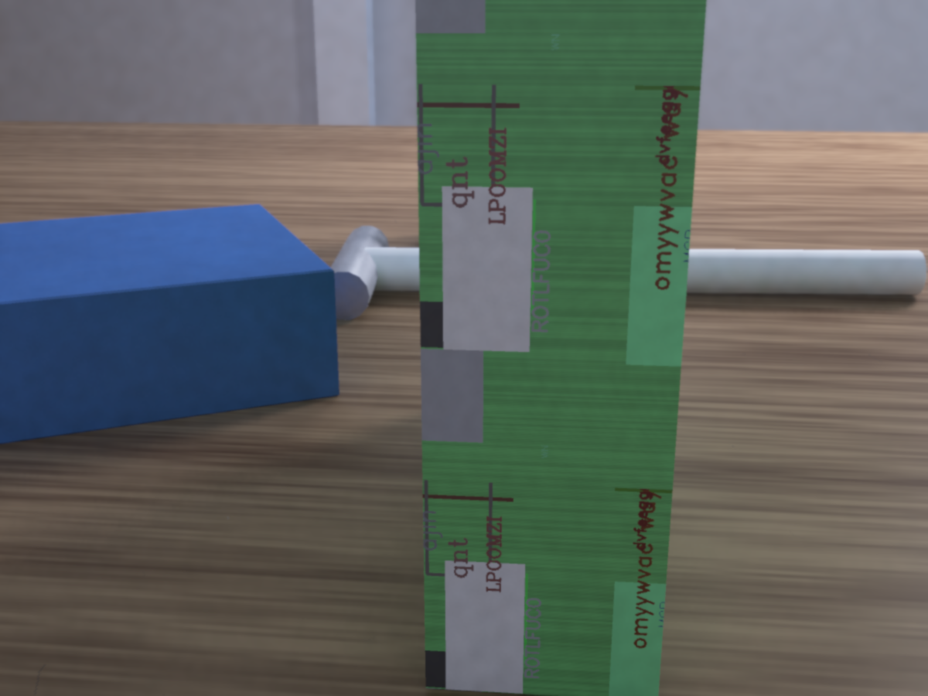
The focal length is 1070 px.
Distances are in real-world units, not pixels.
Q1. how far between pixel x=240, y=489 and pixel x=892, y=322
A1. 14.2 inches

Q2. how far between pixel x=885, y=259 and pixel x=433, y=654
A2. 16.8 inches

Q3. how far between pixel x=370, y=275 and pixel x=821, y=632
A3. 13.4 inches

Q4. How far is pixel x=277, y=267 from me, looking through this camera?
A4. 17.6 inches

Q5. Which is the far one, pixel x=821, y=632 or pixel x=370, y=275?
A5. pixel x=370, y=275

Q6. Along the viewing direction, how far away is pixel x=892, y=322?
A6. 22.1 inches

